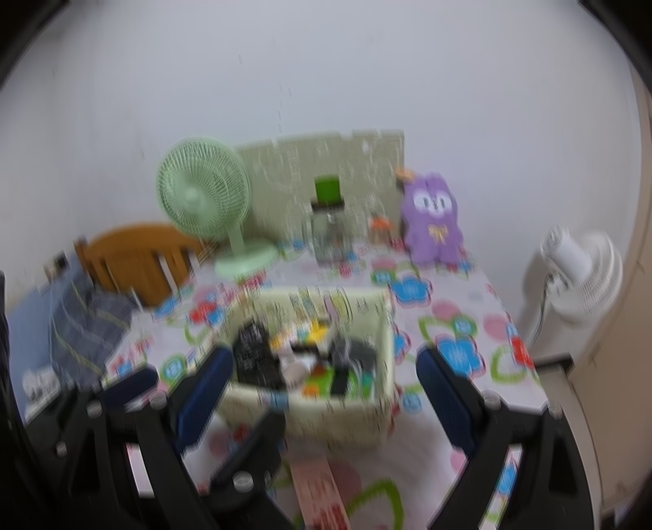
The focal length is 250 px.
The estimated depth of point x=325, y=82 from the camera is 0.464m.
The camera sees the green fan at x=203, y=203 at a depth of 0.429m.
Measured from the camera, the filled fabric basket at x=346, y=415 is 0.181m away.
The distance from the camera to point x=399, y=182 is 0.575m.
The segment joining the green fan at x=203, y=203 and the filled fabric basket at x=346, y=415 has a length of 0.435m.
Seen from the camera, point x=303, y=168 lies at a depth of 0.593m.
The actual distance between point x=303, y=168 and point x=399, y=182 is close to 0.246m.
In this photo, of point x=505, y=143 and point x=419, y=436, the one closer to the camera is point x=419, y=436.
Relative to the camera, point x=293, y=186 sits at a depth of 0.622m.
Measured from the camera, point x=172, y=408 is 0.064m away.
